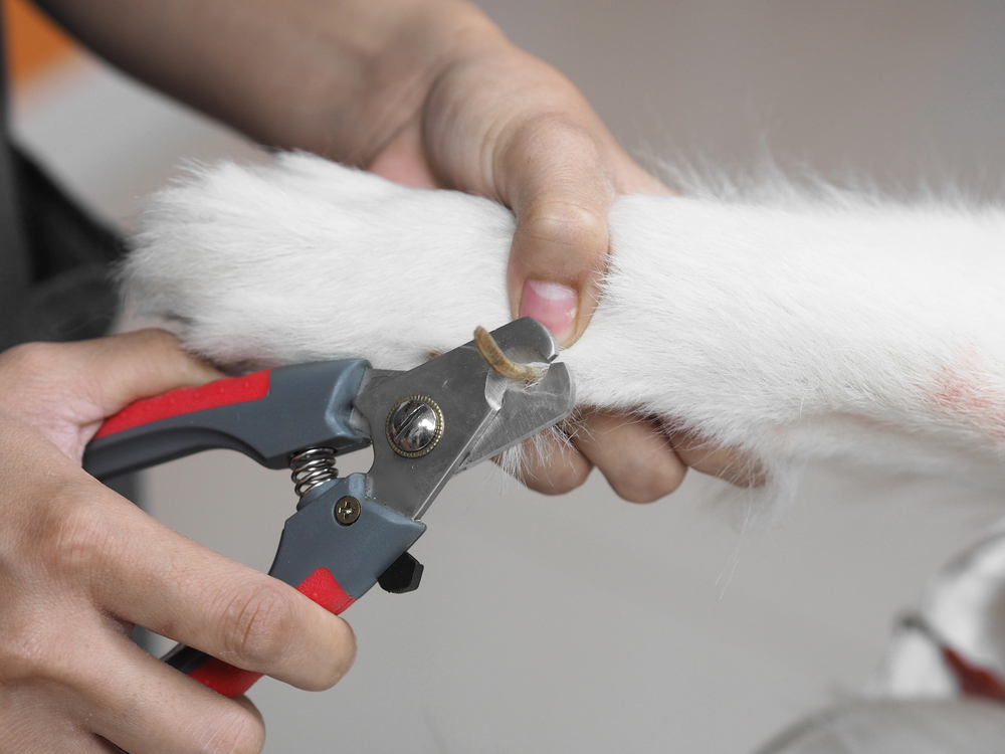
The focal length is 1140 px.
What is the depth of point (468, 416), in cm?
25.4
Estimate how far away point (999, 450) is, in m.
0.256
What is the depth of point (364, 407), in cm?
26.4
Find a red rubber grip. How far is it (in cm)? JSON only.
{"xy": [189, 401], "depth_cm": 27.5}
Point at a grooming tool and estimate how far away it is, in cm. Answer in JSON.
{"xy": [345, 422], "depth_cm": 26.4}
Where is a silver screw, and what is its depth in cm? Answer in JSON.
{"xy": [414, 426], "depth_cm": 25.6}
